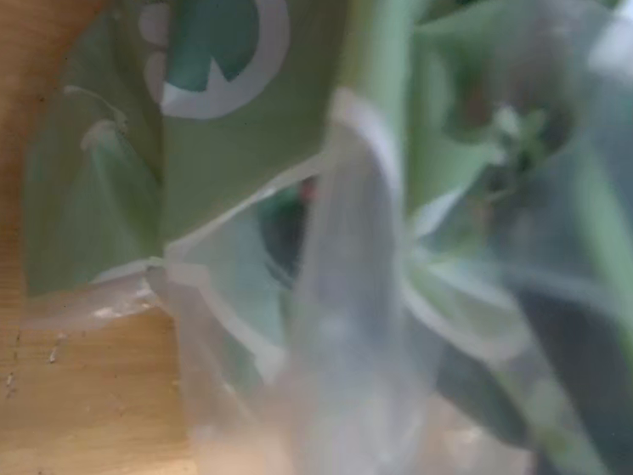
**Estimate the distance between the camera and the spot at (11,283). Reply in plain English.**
Estimated at 16.0 centimeters.

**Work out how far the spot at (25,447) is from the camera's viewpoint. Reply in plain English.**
Maybe 15.7 centimeters.

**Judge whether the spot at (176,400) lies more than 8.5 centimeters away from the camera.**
yes

